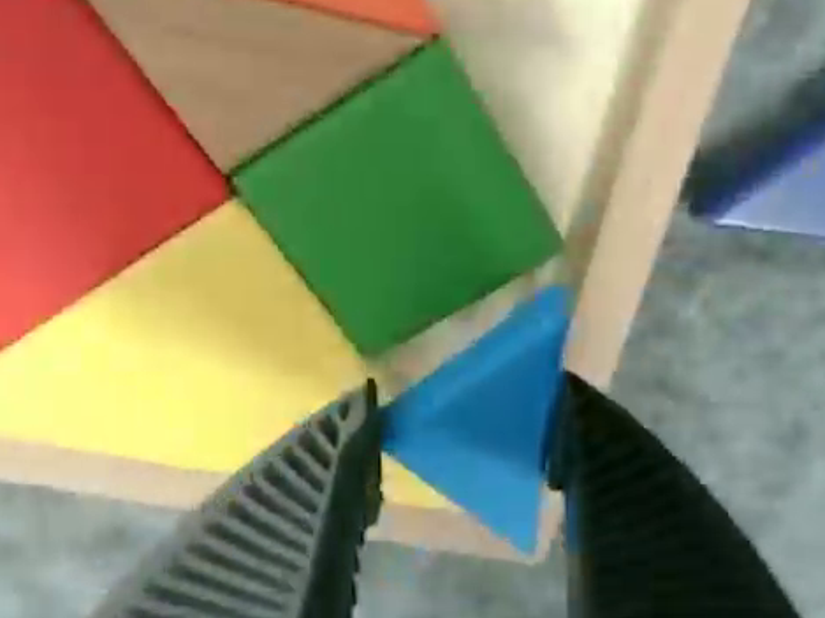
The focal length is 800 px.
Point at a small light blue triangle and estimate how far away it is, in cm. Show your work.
Pixel: (486, 421)
Endpoints: (396, 399), (554, 422)
Size in the image = sqrt((554 - 396)**2 + (422 - 399)**2) = 160 px
Physical size ~ 2.4 cm
Distance from the camera = focal length * physical size / size in the image = 800 * 2.4 / 160 = 12.0 cm
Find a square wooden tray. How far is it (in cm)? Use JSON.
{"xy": [642, 157], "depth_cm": 10.9}
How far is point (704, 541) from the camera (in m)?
0.092
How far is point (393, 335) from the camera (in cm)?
11.4
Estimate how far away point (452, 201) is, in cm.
10.5
